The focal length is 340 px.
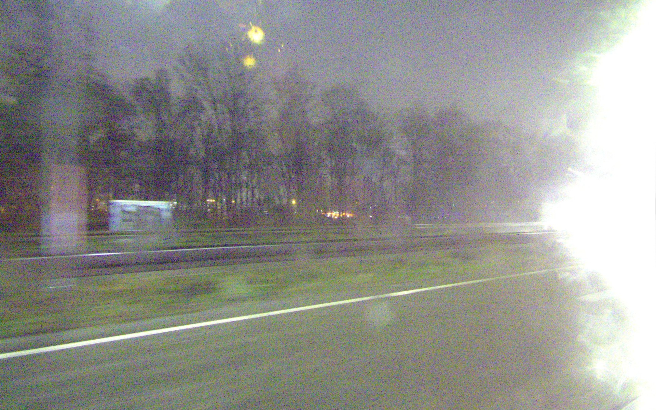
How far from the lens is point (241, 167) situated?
150 feet

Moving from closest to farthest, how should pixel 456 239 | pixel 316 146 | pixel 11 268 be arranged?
pixel 11 268 < pixel 456 239 < pixel 316 146

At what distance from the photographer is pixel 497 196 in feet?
109

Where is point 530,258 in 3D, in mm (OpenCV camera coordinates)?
(5599, 1382, 9416)

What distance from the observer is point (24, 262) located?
4.49 metres

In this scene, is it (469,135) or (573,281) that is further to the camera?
(469,135)

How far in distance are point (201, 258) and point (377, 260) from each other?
13.2 feet

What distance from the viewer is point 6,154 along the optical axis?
1479 cm

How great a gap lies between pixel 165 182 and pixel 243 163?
17.2 m

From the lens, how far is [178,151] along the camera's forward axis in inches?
1079

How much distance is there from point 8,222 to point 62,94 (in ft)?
45.9

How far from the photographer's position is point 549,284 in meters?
6.51

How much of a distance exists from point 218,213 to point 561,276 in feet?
54.8

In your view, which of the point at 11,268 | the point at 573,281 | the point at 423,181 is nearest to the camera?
the point at 11,268

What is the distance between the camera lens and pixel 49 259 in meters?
4.59

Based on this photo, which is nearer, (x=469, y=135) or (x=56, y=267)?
(x=56, y=267)

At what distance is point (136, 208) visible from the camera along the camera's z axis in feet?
48.5

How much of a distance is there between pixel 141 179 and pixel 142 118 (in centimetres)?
573

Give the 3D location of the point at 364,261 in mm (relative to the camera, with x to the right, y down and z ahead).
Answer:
(819, 1245, 8103)

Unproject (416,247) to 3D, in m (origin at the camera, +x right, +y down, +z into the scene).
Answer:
(2.08, 0.93, 8.12)

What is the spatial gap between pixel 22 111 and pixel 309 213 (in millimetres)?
14617

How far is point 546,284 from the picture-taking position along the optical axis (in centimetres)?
653

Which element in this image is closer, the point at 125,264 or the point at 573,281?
the point at 125,264
